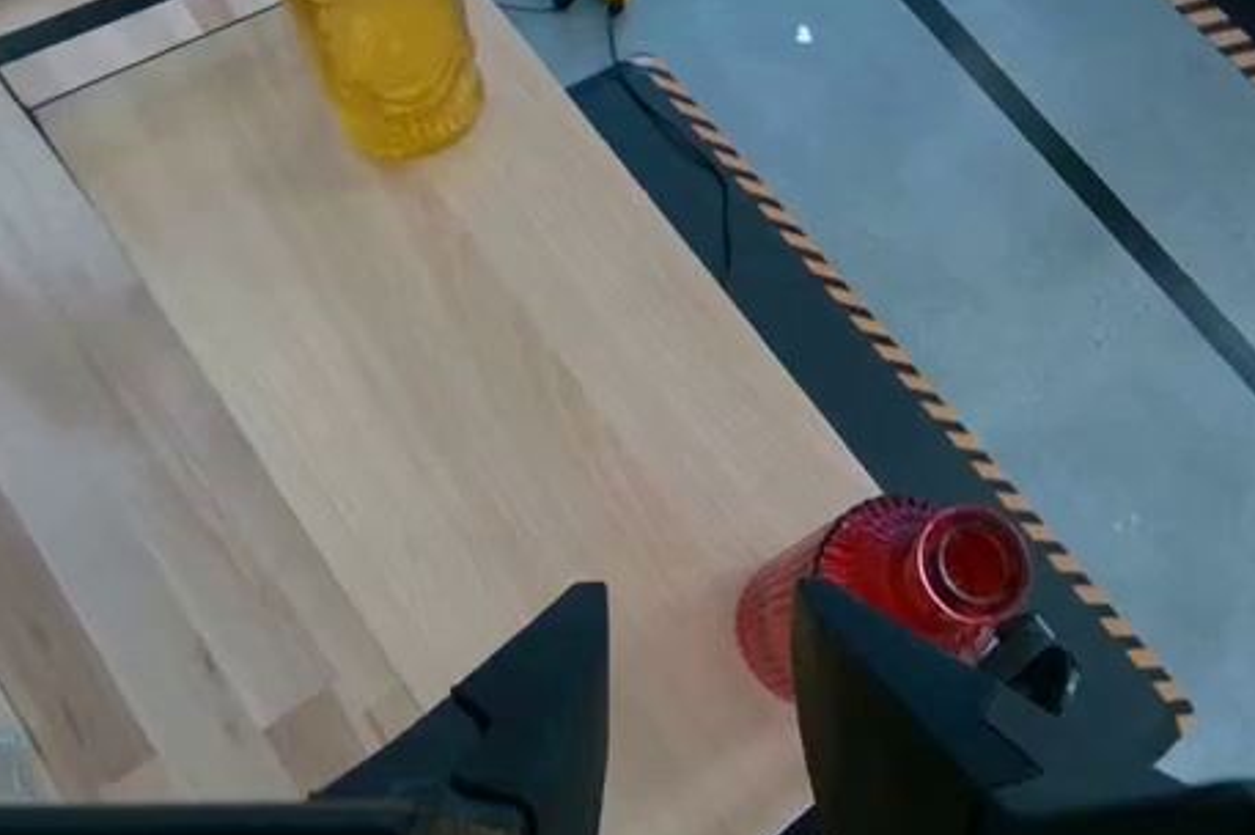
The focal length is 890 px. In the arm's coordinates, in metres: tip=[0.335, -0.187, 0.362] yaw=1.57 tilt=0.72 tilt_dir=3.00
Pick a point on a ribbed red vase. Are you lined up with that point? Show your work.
Ribbed red vase: pixel (929, 561)
Where the gripper would land if it went straight down: (574, 730)
Gap right in the picture ≈ 0.080 m
Gap up in the picture ≈ 0.035 m
Picture right, in the arm's axes = (cos(yaw), sin(yaw)) = (cos(1.57), sin(1.57)) = (0.001, 1.000)
Picture up, in the arm's axes = (-sin(yaw), cos(yaw)) = (-1.000, 0.001)
Move = gap right × picture right + gap up × picture up = 0.080 × (0.001, 1.000) + 0.035 × (-1.000, 0.001) = (-0.035, 0.080) m
Target = tip + move = (0.335, -0.187) + (-0.035, 0.080) = (0.300, -0.107) m
Length of the move = √((-0.035)² + 0.080²) = 0.087 m
Lined up (within 0.02 m)? 0.087 ≥ 0.02, so no
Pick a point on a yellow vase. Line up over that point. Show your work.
Yellow vase: pixel (380, 15)
Where the gripper would land if it went straight down: (574, 730)
Gap right in the picture ≈ -0.082 m
Gap up in the picture ≈ 0.243 m
Picture right, in the arm's axes = (cos(yaw), sin(yaw)) = (cos(1.57), sin(1.57)) = (0.001, 1.000)
Picture up, in the arm's axes = (-sin(yaw), cos(yaw)) = (-1.000, 0.001)
Move = gap right × picture right + gap up × picture up = -0.082 × (0.001, 1.000) + 0.243 × (-1.000, 0.001) = (-0.243, -0.082) m
Target = tip + move = (0.335, -0.187) + (-0.243, -0.082) = (0.092, -0.269) m
Length of the move = √((-0.243)² + (-0.082)²) = 0.256 m
Lined up before moving (within 0.02 m)? 0.256 ≥ 0.02, so no
